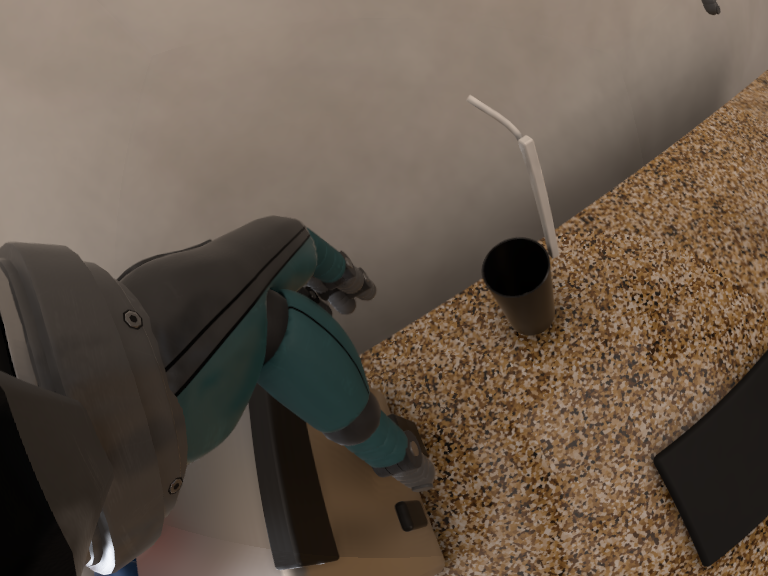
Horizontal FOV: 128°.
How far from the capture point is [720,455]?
20.6 cm

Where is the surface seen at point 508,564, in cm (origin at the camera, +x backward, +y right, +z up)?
(-28.3, 14.1, -31.3)

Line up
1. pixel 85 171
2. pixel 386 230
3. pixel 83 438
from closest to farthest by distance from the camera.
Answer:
pixel 83 438 → pixel 85 171 → pixel 386 230

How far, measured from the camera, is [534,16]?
442 mm

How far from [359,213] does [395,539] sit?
0.552 metres

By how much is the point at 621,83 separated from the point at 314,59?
69.8 cm

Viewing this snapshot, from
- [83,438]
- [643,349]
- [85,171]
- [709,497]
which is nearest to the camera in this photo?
[83,438]

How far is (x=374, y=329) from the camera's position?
935mm

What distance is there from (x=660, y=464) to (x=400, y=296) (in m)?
0.693

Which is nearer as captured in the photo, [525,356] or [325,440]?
[325,440]

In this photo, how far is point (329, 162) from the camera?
564 mm

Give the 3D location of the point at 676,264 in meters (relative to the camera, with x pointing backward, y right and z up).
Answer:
(-0.343, 0.392, 0.031)

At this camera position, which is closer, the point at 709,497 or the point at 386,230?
the point at 709,497

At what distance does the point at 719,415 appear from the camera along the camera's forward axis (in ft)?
0.743

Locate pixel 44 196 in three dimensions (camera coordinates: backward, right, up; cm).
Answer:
(-38.9, -61.5, 16.6)

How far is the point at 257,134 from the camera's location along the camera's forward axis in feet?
1.599

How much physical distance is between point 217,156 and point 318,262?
462 millimetres

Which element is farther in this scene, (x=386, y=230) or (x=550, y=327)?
(x=386, y=230)

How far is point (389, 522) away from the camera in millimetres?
282

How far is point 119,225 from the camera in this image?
0.497 m

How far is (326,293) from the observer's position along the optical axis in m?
0.212

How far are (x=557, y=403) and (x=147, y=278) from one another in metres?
0.415

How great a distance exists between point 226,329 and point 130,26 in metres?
0.549
